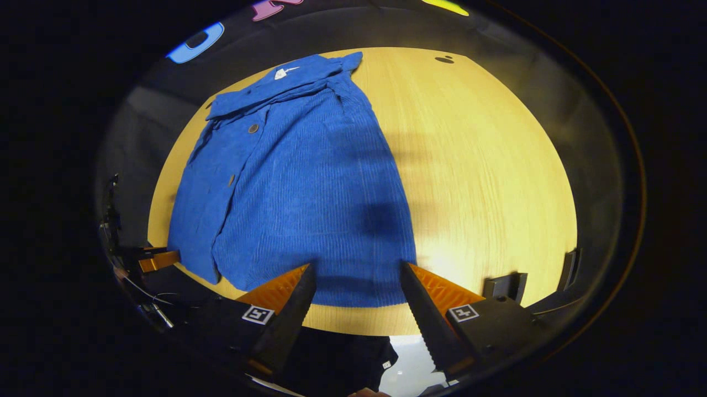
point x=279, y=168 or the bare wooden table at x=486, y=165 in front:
the bare wooden table at x=486, y=165
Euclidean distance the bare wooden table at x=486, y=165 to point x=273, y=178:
26.6 cm
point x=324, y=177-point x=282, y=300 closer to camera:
point x=282, y=300
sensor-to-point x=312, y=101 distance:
24.9 cm
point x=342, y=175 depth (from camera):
18.7 cm
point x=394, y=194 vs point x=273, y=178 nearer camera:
point x=394, y=194
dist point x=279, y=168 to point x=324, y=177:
6.9 cm
